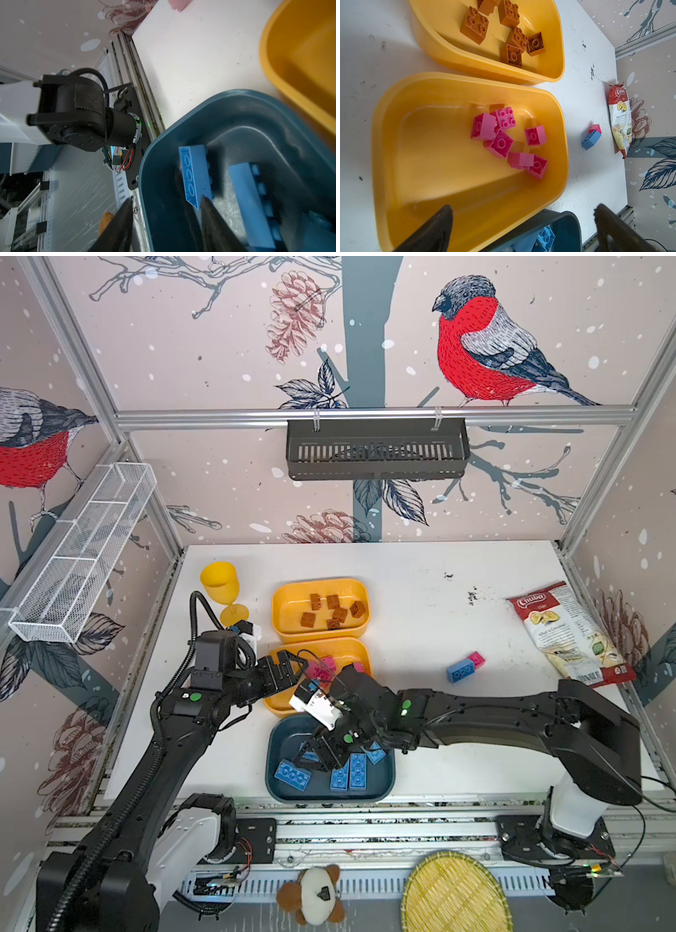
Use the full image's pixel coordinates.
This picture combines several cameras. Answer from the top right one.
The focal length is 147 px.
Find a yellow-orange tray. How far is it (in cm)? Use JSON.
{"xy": [382, 135], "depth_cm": 10.6}
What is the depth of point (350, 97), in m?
0.141
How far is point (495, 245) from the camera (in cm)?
15.8
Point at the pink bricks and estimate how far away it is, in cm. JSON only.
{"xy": [501, 144], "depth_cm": 22.4}
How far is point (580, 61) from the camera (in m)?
0.477
